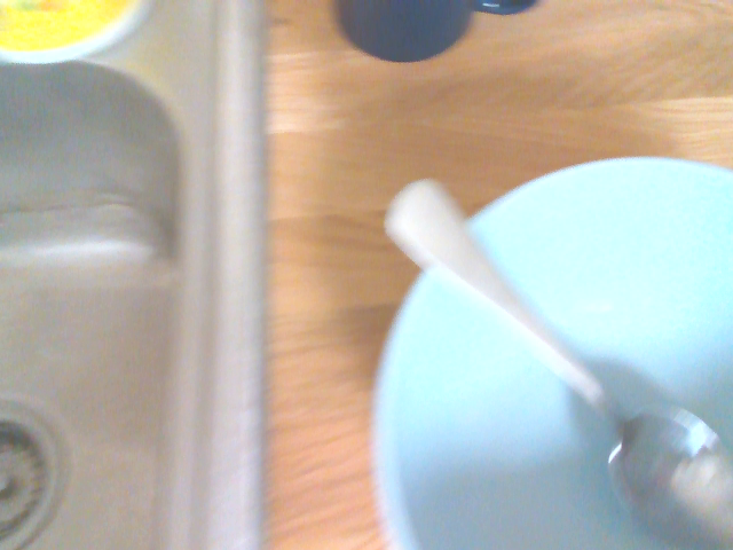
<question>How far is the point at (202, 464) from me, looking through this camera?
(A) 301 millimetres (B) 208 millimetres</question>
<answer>A</answer>
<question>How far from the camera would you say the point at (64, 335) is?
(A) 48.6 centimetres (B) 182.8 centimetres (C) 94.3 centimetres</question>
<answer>A</answer>
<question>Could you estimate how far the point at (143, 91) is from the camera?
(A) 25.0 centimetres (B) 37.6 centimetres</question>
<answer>B</answer>
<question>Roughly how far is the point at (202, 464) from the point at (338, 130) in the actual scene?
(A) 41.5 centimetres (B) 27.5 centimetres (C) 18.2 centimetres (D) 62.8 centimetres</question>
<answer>C</answer>
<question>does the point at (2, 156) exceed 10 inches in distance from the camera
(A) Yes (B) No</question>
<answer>A</answer>
